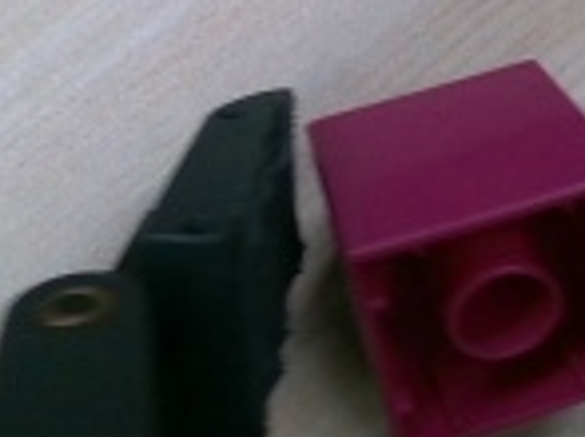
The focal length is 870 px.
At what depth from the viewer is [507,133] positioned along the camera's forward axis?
87 millimetres

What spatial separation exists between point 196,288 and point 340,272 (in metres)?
0.04

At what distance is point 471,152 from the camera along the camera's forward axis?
0.282ft

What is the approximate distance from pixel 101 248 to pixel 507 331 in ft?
0.20

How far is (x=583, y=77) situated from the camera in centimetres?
12.1

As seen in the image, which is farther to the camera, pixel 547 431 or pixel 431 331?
pixel 547 431

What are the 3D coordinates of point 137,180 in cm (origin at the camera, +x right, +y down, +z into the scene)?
(-2.1, -0.6, 12.5)

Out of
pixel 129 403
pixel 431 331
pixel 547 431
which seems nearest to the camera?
pixel 129 403

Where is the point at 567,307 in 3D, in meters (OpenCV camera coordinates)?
(0.028, 0.009, 0.087)

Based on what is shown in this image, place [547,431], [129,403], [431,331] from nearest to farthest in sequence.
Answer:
[129,403] → [431,331] → [547,431]

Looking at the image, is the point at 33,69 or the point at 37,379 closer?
the point at 37,379

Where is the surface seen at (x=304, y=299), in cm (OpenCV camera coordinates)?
(0.2, 1.1, 11.8)

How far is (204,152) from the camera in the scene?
3.43 inches

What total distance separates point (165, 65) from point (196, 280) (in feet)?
0.20

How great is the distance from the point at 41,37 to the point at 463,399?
8.3 centimetres

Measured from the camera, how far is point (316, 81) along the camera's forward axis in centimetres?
12.5

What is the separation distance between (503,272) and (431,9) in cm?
5.9

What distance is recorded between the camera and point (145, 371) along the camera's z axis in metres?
0.07

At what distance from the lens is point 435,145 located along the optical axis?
8.8 cm

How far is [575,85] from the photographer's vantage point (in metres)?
0.12

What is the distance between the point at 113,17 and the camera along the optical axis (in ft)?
0.43
